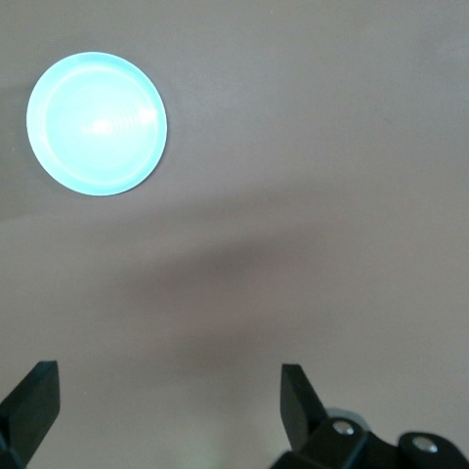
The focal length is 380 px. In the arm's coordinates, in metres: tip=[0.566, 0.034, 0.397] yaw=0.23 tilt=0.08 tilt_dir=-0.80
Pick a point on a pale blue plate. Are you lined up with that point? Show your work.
Pale blue plate: at (97, 123)
Where the gripper would land: (177, 226)
Error right in the image ≈ -0.107 m
Error up in the image ≈ 0.146 m
Image right, in the arm's axes = (cos(yaw), sin(yaw)) = (cos(0.23), sin(0.23)) = (0.974, 0.228)
Image up, in the arm's axes = (-sin(yaw), cos(yaw)) = (-0.228, 0.974)
Move = error right × image right + error up × image up = -0.107 × (0.974, 0.228) + 0.146 × (-0.228, 0.974) = (-0.138, 0.118) m
Target = tip + move = (0.566, 0.034) + (-0.138, 0.118) = (0.428, 0.152) m
Length of the move = √((-0.138)² + 0.118²) = 0.182 m
Lined up (within 0.02 m)? 0.182 ≥ 0.02, so no
